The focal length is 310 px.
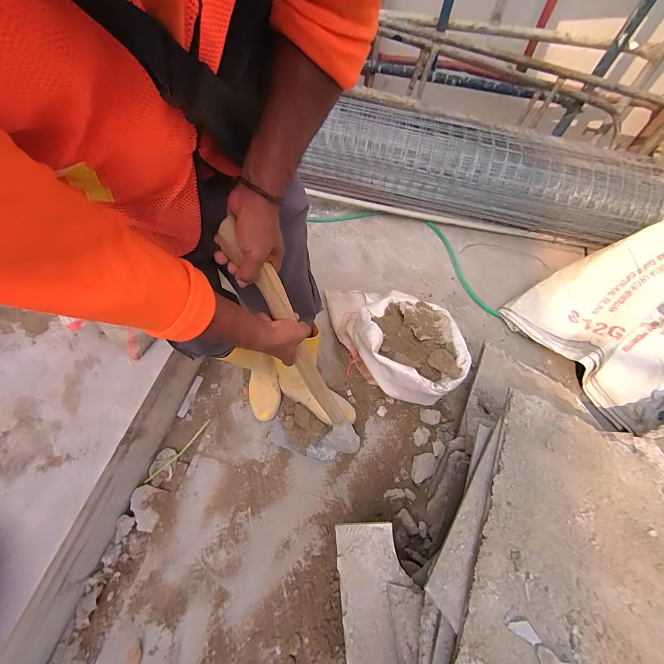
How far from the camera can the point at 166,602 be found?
82.7cm

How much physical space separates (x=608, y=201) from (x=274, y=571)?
1637 mm

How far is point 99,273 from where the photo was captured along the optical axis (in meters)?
0.264

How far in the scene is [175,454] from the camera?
970 mm

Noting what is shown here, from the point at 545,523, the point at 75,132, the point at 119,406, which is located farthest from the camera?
the point at 119,406

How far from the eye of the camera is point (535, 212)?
1156mm

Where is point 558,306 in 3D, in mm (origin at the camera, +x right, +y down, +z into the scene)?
(800, -92, 1093)

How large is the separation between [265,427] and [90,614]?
2.076ft

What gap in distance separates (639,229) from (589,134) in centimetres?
61.2

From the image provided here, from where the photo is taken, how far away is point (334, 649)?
74.8 centimetres

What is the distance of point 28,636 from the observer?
0.687 m

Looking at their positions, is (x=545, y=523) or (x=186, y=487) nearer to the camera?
(x=545, y=523)

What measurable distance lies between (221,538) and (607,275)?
59.03 inches

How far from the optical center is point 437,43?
1033 millimetres

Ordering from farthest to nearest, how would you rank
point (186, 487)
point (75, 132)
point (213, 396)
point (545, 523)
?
point (213, 396) → point (186, 487) → point (545, 523) → point (75, 132)

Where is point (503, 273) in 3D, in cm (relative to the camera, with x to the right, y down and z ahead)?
(71.2, -24.1, 128.4)

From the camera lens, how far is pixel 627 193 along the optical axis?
3.490 feet

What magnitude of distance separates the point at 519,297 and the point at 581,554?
818 millimetres

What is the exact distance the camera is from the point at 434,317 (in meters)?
1.007

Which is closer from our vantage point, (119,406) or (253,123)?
(253,123)

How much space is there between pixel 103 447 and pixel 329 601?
0.699m

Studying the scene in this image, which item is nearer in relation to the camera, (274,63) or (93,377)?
(274,63)

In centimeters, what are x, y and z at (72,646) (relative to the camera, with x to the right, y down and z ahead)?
(-66.7, 80.9, 79.7)
